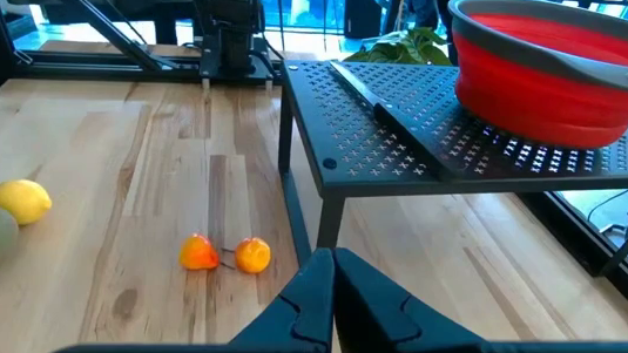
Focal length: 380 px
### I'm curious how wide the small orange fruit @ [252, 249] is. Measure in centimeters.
3.2

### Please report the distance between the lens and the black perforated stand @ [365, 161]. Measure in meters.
0.270

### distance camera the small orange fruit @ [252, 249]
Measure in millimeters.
342

